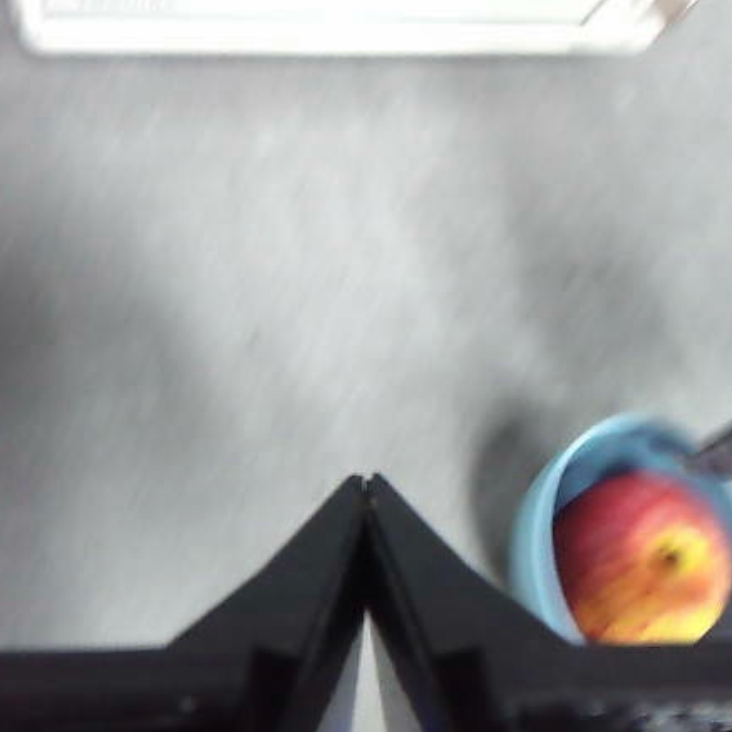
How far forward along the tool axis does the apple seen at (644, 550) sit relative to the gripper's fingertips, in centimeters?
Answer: The apple seen at (644, 550) is 16.5 centimeters ahead.
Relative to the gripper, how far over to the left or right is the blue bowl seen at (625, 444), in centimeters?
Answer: Just about 11.9 centimeters to the right.
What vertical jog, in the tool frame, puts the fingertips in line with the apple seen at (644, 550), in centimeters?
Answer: You'd move 12.1 centimeters down.
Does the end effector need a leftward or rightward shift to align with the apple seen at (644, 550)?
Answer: Right, I think.
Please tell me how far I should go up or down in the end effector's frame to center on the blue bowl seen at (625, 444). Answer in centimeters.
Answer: The gripper should go 9.4 centimeters down.
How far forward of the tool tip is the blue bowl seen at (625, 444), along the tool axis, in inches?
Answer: Close to 8.2 inches.
